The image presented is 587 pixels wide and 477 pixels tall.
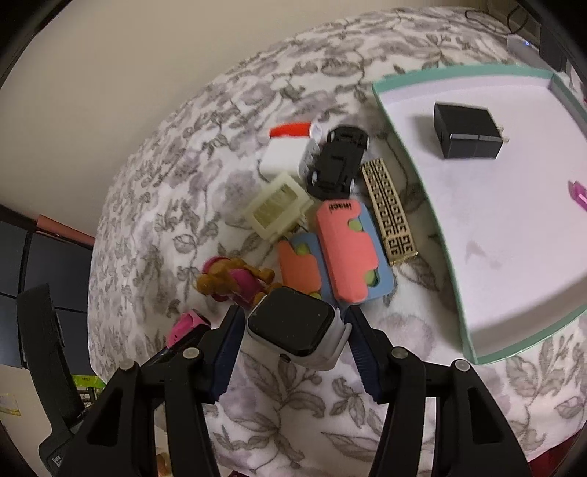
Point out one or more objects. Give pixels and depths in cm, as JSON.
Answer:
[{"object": "black cube charger", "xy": [466, 130], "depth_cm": 10.7}, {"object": "teal-rimmed white box lid", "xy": [466, 330], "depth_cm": 8.9}, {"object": "black screen", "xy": [292, 325], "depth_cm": 10.0}, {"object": "black toy car", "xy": [336, 160], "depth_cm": 15.8}, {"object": "salmon-and-blue case", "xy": [345, 250], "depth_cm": 13.7}]

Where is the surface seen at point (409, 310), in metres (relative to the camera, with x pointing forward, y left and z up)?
(0.134, -0.079, -0.039)

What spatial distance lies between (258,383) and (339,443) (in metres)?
0.088

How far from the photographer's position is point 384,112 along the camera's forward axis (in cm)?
14.9

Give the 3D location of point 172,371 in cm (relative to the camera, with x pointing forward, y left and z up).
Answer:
(6.3, 4.2, -4.2)

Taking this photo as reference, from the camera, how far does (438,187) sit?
13.8 centimetres

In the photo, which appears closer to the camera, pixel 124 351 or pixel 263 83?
pixel 263 83

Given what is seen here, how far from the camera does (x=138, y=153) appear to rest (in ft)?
1.660

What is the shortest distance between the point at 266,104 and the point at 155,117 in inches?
17.61

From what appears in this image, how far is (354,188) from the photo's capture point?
173 millimetres

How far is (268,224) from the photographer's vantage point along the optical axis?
176 mm

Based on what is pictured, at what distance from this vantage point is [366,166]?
15.7 cm

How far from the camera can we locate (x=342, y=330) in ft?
0.334

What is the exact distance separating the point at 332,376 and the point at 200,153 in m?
0.329

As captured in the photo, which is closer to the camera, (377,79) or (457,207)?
(457,207)

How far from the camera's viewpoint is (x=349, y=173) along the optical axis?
0.504 ft

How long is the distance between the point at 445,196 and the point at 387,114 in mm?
77

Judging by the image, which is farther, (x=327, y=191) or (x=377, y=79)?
(x=377, y=79)
